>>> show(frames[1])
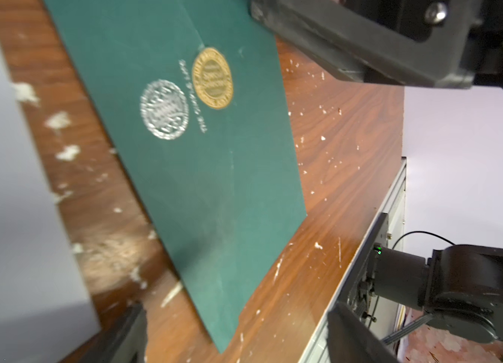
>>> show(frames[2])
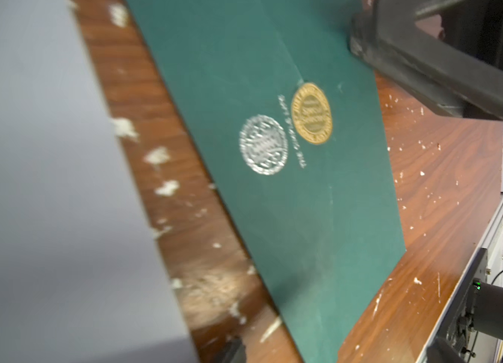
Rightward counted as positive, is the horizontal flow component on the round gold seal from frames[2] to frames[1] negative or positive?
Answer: Negative.
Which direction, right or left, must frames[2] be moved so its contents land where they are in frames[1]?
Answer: Left.
